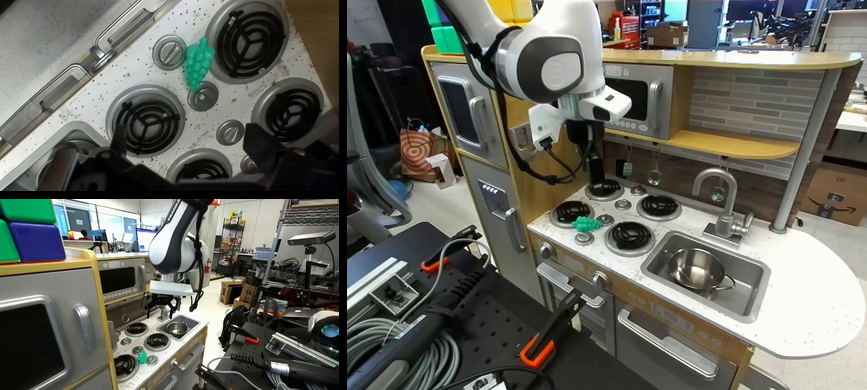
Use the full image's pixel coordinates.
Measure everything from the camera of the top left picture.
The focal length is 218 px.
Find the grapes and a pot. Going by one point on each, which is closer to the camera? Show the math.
Grapes: at (199, 60), depth ≈ 31.4 cm
Pot: at (82, 144), depth ≈ 40.0 cm
Depths: 31.4 < 40.0
Closer to the camera: grapes
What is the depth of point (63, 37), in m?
0.842
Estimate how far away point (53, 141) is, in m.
0.372
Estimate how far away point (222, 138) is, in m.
0.404
